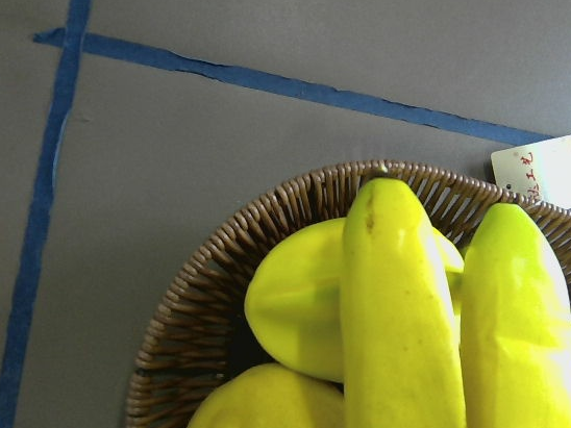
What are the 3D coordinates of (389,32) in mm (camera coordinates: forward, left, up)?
(271, -58, 102)

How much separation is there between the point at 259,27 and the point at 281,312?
153 millimetres

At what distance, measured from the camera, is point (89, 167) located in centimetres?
23.7

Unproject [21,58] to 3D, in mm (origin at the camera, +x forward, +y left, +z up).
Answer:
(234, 125, 73)

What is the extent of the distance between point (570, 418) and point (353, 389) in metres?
0.07

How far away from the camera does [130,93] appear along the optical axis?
0.796 feet

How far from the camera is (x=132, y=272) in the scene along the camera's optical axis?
23.9 cm

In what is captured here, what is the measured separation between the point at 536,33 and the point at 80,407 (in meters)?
0.33

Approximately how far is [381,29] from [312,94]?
5.6 centimetres

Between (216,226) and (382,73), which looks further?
(382,73)

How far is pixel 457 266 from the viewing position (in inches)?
7.94

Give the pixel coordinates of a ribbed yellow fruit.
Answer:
(291, 310)

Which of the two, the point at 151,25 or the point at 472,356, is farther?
the point at 151,25

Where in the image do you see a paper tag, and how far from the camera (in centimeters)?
(545, 171), 27.5 centimeters

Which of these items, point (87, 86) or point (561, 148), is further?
point (561, 148)

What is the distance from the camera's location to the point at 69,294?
0.764 ft

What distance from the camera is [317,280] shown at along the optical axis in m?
0.19

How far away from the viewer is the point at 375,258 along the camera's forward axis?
15.9 cm

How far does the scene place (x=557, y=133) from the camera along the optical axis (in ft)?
0.95
